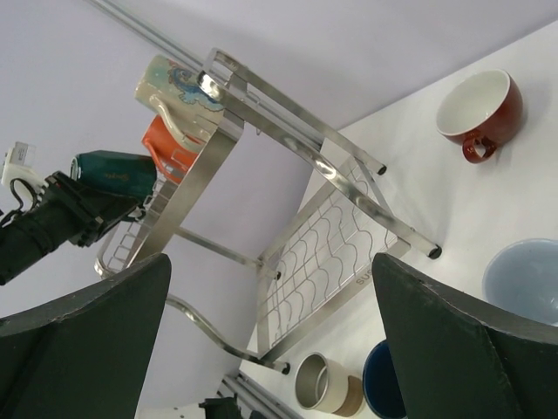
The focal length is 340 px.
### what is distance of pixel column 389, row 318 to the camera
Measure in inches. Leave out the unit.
5.1

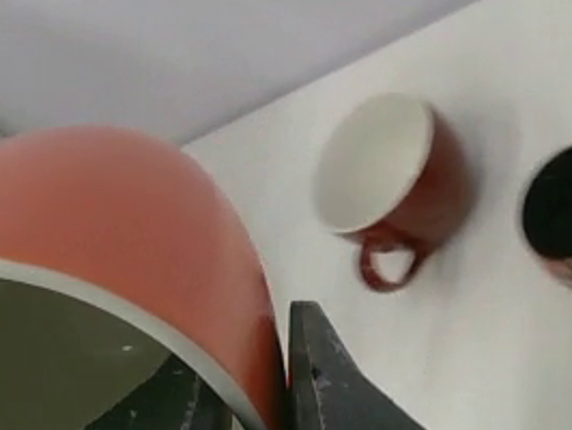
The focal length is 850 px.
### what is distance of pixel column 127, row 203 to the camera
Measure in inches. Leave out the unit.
4.8

